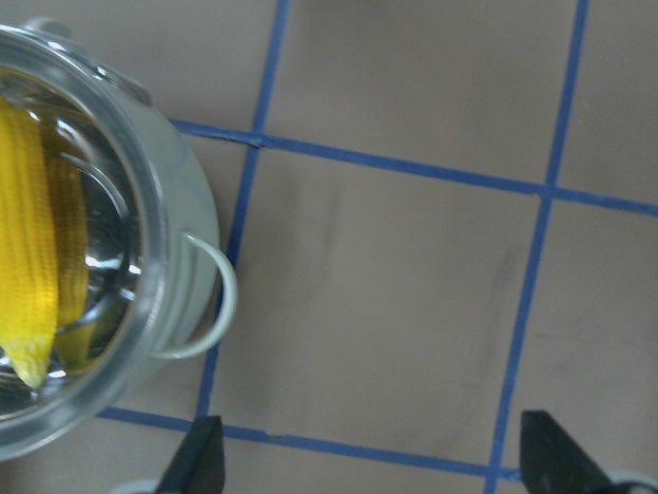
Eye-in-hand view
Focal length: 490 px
I'm trying to figure out how much farther back the surface at <507, 253> is than the surface at <109, 92>. Any idea in millimeters?
~139 mm

Distance, the surface at <640, 241> to the surface at <264, 158> in millimeters?
~313 mm

depth from camera for the surface at <237, 97>
Report lengths in millimeters.
~388 mm

